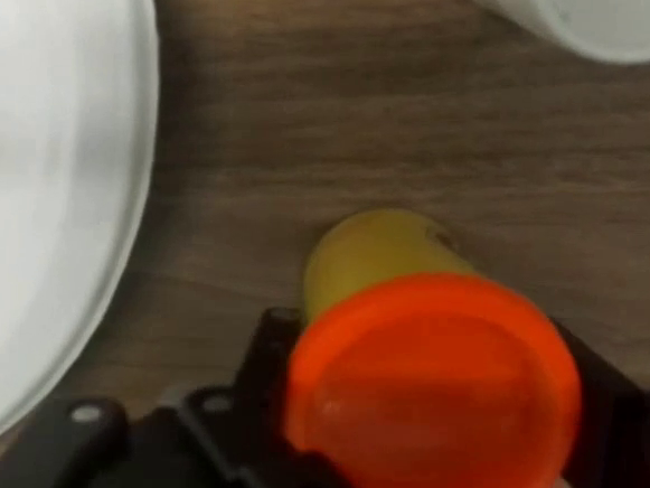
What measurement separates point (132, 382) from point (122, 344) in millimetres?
11

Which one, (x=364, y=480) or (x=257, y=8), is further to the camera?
(x=257, y=8)

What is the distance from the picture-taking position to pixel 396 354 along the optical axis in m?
0.133

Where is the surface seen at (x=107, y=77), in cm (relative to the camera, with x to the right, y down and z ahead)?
(-4.2, -3.2, 15.4)

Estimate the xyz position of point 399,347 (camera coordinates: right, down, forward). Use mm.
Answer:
(12, 17, 133)

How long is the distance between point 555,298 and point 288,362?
83mm

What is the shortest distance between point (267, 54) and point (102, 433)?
89 millimetres

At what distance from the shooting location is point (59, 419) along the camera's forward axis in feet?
0.366

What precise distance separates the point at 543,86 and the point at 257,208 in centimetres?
6.5

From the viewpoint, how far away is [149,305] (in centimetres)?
19.0

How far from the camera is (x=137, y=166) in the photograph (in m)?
0.160

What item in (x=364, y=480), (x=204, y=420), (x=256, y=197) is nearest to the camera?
(x=204, y=420)

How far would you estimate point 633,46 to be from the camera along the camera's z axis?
0.381 feet

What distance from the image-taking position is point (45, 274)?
0.558 ft

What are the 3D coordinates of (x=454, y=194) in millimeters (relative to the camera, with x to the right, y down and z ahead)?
(28, -11, 183)

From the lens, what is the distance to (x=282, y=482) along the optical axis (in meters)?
0.096

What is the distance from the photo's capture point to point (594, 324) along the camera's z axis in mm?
198

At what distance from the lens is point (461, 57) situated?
171 millimetres

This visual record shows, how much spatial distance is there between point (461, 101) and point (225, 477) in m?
0.102

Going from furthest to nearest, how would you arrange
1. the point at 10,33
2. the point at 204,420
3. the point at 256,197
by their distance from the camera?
the point at 256,197
the point at 10,33
the point at 204,420

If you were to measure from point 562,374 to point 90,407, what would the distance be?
7.3cm

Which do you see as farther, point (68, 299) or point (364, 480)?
point (68, 299)
